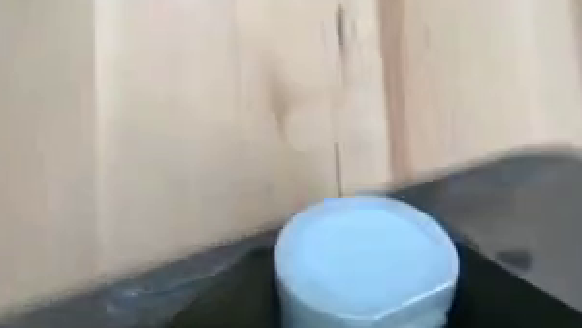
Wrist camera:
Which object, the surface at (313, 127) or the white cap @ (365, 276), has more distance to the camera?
the surface at (313, 127)
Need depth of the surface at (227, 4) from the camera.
approximately 19.6 centimetres
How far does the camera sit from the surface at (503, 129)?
approximately 19.1 centimetres
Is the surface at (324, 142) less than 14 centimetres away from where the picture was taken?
no
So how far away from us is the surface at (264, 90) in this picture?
approximately 19.3 centimetres
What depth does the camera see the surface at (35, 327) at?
approximately 18.2 centimetres
